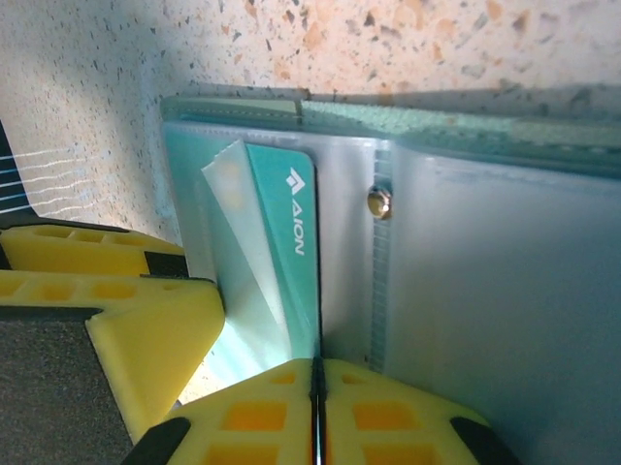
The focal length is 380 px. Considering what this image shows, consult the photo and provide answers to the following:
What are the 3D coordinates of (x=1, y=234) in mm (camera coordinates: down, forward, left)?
(0, 110, 91)

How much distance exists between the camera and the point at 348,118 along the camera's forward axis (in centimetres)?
7.3

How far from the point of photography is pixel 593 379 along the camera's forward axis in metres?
0.048

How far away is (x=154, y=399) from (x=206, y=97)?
80 mm

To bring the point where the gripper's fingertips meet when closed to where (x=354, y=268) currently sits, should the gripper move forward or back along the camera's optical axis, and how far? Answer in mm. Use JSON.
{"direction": "back", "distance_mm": 18}

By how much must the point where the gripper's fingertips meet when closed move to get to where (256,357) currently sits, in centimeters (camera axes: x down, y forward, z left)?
(0.1, 1.8, 1.8)

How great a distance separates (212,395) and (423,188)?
5.4 centimetres

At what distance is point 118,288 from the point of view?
3.69 inches

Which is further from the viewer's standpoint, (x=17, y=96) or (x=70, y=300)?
(x=17, y=96)

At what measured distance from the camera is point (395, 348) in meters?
0.073

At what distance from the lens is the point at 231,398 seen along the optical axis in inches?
2.77

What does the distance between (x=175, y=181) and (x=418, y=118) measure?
0.073m

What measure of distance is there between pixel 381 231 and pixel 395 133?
17mm

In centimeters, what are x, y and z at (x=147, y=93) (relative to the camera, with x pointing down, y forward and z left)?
(-5.0, 13.3, 5.8)

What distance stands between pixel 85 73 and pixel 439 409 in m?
0.198

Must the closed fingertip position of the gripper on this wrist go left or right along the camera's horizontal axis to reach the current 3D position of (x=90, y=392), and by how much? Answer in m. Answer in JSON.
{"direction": "left", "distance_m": 0.048}

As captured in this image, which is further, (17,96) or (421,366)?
(17,96)

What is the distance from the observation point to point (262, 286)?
94 millimetres

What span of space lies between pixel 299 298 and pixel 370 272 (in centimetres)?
2.1

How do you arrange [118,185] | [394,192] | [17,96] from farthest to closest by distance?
[17,96] → [118,185] → [394,192]

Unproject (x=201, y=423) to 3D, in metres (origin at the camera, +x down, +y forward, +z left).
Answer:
(0.031, 0.062, 0.018)

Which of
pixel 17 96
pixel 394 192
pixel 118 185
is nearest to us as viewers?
pixel 394 192

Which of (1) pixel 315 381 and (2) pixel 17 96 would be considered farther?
(2) pixel 17 96

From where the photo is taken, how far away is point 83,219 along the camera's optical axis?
27.5 cm

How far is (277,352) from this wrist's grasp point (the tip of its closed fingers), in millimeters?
14

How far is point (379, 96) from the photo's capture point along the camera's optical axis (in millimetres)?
66

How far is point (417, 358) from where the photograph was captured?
0.069 m
